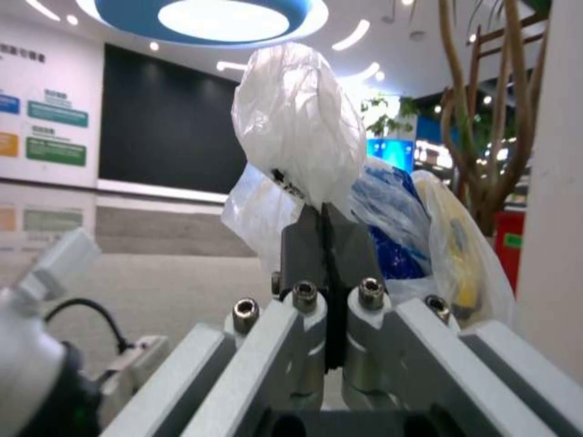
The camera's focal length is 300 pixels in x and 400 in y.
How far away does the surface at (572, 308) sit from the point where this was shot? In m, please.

Close to 0.906 m.

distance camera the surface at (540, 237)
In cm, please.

It's roughly 99.0 cm from the lens.

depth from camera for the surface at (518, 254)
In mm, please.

The depth is 1128 mm.

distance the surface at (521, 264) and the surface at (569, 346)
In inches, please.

I'd say 8.9 in.

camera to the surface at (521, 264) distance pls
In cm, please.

Roughly 104.0 cm from the viewpoint.

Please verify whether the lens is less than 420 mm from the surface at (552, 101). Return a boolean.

False

